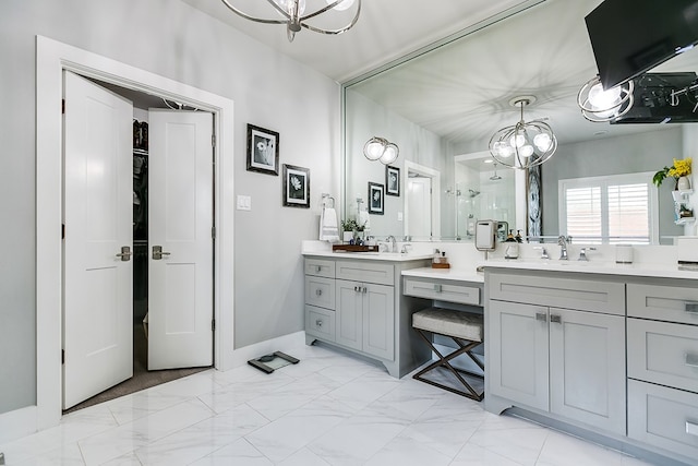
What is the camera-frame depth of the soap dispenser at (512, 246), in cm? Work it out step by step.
Edges: (511, 230), (510, 259)
Real span parallel to the image plane: about 20.1 cm
Span in the image = sqrt((511 - 510)^2 + (259 - 230)^2) = 29 px
Focal length: about 330 px
Distance = focal length * real span / span in the image = 330 * 20.1 / 29 = 228.7 cm
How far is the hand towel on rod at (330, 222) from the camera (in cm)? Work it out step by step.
Edges: (329, 207), (329, 242)
Real span parallel to the image plane: about 35.2 cm
Span in the image = 242 - 207 = 35 px
Distance = focal length * real span / span in the image = 330 * 35.2 / 35 = 331.9 cm
